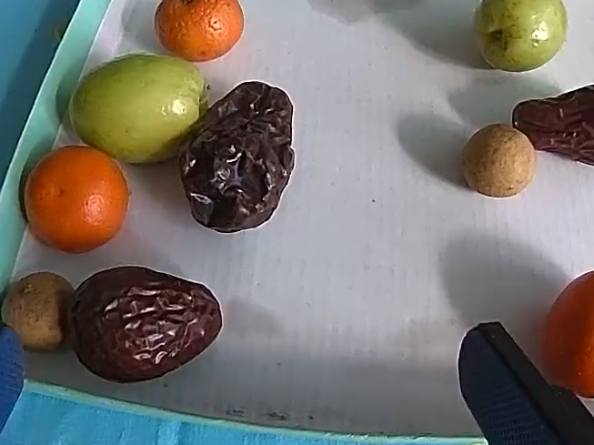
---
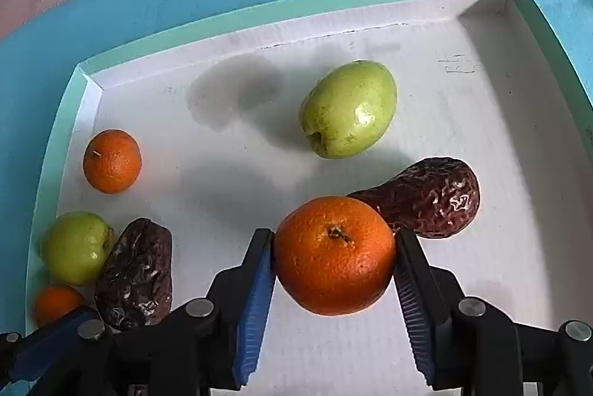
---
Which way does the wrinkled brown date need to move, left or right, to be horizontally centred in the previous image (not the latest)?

Right.

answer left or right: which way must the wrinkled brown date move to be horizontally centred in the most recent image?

Left.

